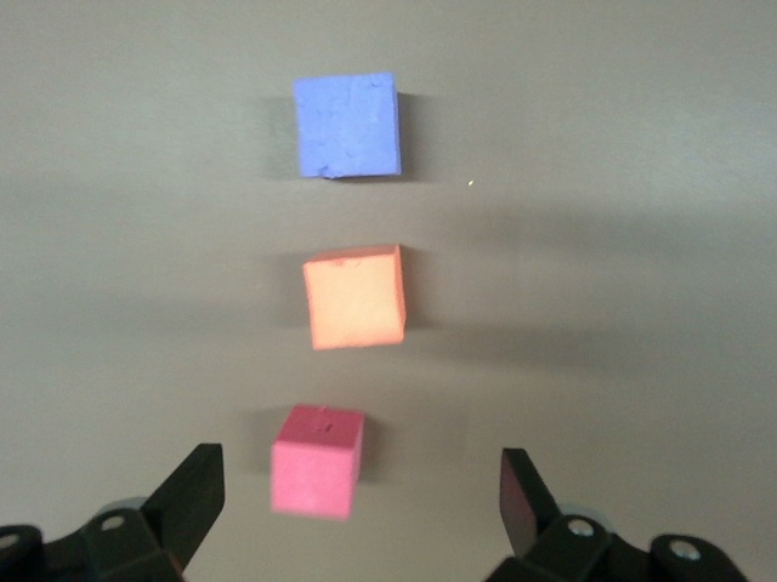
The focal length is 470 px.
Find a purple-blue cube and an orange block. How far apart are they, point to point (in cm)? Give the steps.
Purple-blue cube: at (346, 114), depth ~ 28.7 cm
Orange block: at (355, 284), depth ~ 31.3 cm
Offset across the image ~ 10.3 cm
Depth offset = 31.3 - 28.7 = 2.6 cm
Total distance = sqrt(offset across the image**2 + depth offset**2) = sqrt(10.3**2 + 2.6**2) = 10.6 cm
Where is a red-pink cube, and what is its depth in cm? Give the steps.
Position in the image: (317, 448)
Edge pixels: (308, 514), (322, 406)
Apparent size = sqrt((322 - 308)**2 + (514 - 406)**2) = 109 px
Actual size ~ 8.4 cm
Depth = focal length * actual size / apparent size = 470 * 8.4 / 109 = 36.2 cm
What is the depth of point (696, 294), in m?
0.358
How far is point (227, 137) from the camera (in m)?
0.351
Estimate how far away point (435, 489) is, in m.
0.414
